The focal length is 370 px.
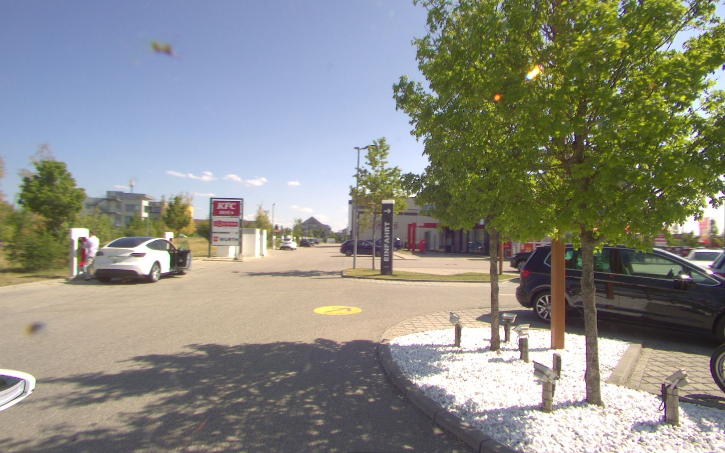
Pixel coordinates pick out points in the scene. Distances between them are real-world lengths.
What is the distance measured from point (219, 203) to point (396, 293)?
20567mm

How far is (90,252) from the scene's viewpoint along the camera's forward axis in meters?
13.6

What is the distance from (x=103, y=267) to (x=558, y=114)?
48.0 ft

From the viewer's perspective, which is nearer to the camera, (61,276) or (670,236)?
(670,236)

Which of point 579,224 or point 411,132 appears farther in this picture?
point 411,132

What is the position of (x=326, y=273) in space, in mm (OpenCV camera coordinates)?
(-1694, 1767, 17187)

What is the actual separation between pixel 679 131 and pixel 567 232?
962 mm

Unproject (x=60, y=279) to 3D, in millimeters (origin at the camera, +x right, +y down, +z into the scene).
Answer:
(-10597, 1539, 13012)

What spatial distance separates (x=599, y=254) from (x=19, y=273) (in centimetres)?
1813

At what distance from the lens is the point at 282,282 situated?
13288 mm

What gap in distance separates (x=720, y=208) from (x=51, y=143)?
43.9 meters

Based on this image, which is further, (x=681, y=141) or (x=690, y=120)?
(x=690, y=120)

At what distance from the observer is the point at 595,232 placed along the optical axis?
311 centimetres

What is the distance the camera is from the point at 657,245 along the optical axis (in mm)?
2929

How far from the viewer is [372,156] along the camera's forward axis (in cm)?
1732

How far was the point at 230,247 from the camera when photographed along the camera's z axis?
29.0 m

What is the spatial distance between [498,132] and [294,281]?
11509mm

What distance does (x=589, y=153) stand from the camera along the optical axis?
3.18m

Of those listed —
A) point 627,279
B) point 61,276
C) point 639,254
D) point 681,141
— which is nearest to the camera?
point 681,141

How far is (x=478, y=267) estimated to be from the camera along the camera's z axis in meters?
23.6

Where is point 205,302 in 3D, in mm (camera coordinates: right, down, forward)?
(-3808, 1621, 8985)

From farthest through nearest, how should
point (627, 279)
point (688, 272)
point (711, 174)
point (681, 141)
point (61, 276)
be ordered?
point (61, 276)
point (627, 279)
point (688, 272)
point (711, 174)
point (681, 141)

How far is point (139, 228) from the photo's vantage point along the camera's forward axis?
7112cm
